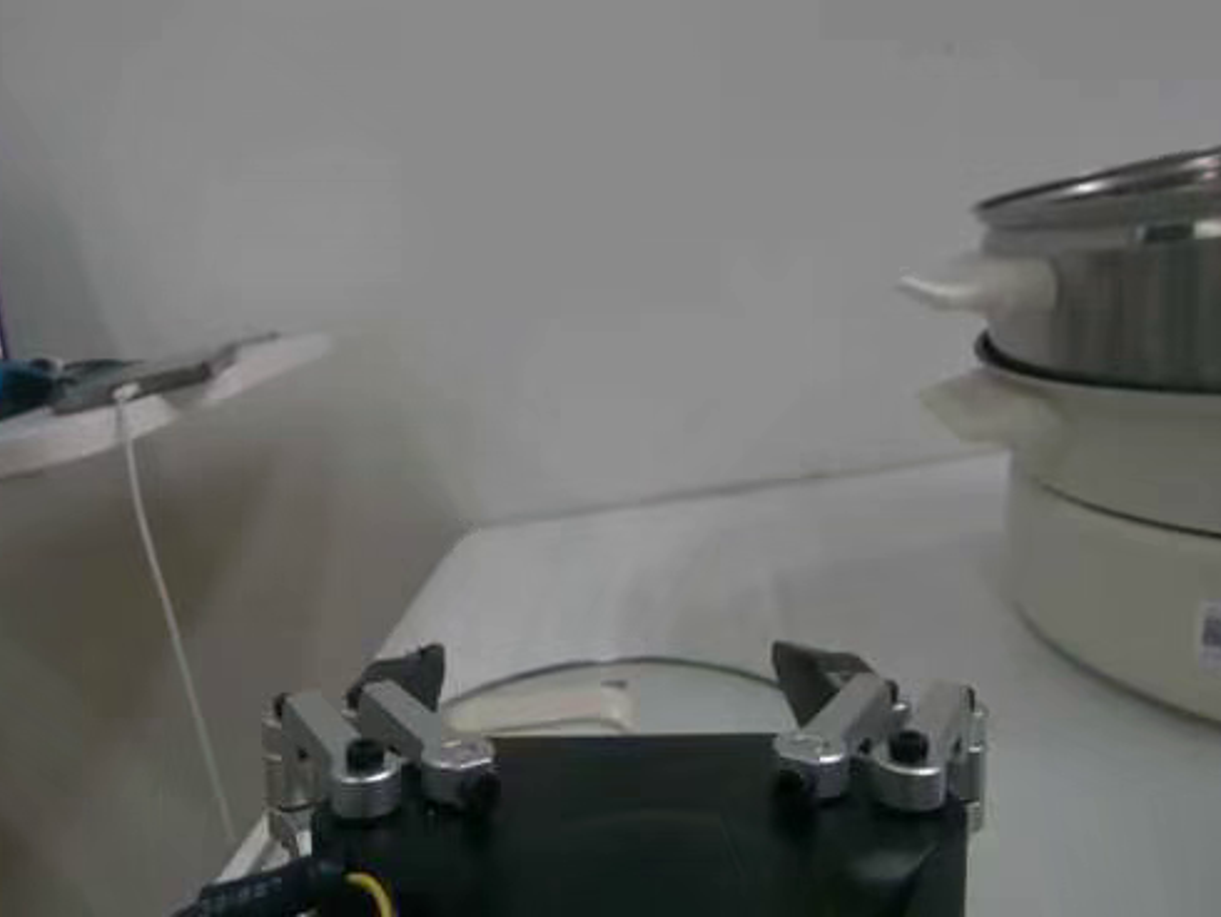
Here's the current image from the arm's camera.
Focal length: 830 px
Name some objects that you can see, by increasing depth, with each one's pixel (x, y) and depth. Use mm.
white plastic handle: [980, 282]; 346 mm
white plastic handle: [975, 404]; 371 mm

